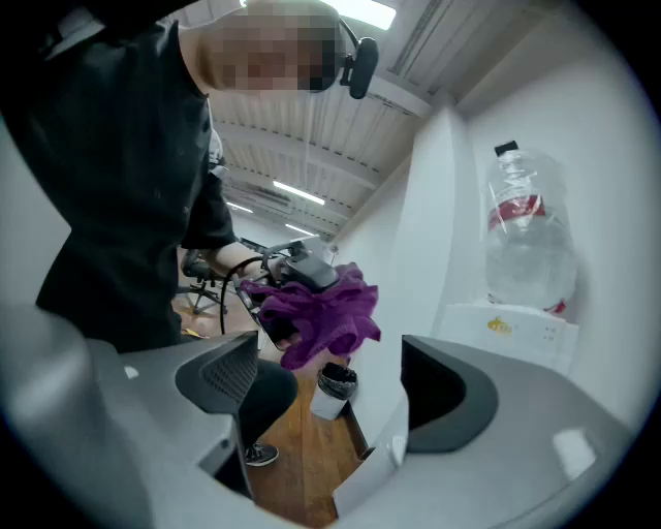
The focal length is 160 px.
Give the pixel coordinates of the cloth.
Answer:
[316,310]

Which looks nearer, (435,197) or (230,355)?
(230,355)

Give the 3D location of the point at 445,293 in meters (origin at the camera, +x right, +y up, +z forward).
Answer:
(0.486, -0.136, 0.549)

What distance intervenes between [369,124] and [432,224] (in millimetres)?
2110

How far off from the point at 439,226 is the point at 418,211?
0.294 m

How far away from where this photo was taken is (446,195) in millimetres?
700

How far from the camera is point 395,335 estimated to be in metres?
0.730

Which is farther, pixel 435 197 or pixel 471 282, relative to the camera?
pixel 435 197

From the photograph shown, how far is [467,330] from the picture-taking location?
24.4 centimetres

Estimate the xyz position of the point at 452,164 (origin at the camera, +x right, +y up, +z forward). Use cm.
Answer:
(73.7, 57.3, 68.7)

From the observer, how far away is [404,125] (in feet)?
5.221

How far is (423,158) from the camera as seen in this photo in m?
1.063

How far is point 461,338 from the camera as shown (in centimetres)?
25.0

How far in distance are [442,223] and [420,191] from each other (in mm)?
442

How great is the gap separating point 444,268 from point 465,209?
319mm

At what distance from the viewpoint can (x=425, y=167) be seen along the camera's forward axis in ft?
3.312

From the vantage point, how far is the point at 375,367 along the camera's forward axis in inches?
29.65
